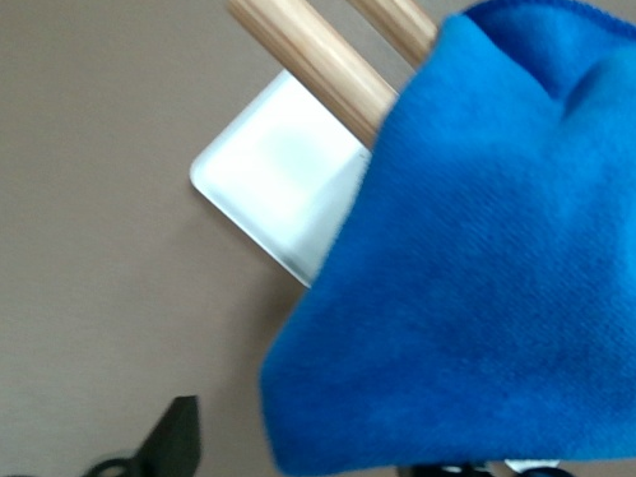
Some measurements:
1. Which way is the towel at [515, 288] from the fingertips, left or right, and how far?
1.9 in to the right
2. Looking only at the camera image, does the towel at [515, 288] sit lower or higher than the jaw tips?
higher
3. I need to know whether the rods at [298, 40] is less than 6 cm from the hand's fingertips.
no
